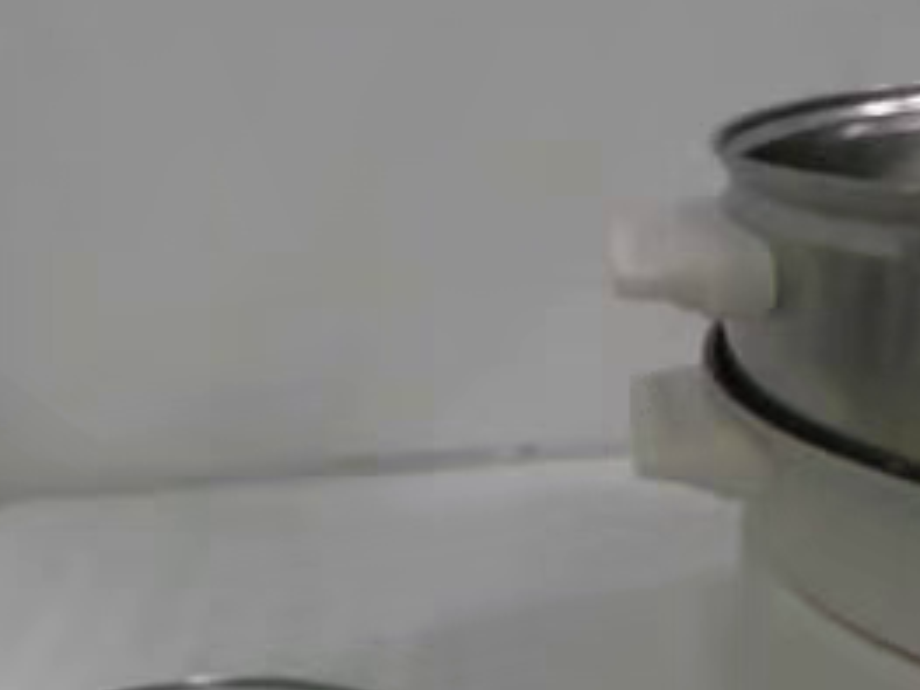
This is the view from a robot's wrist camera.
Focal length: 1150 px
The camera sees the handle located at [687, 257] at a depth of 333 millimeters.
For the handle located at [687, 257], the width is 47 millimeters.
